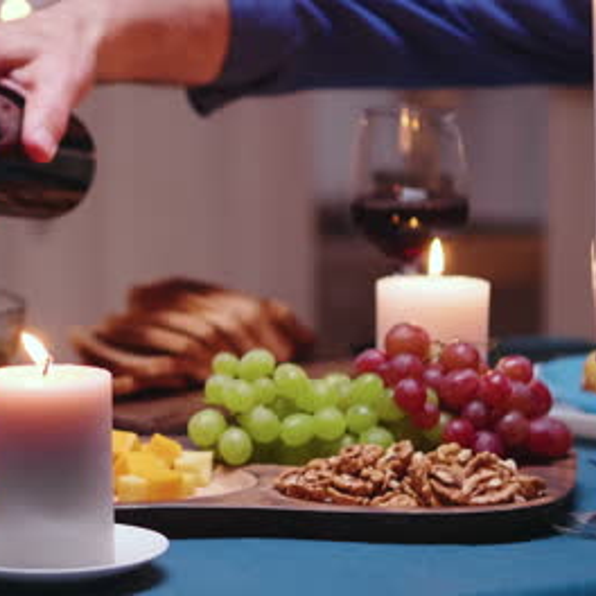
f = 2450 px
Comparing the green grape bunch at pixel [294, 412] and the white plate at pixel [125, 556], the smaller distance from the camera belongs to the white plate.
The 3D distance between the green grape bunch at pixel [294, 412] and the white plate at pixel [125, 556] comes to 0.26 m.
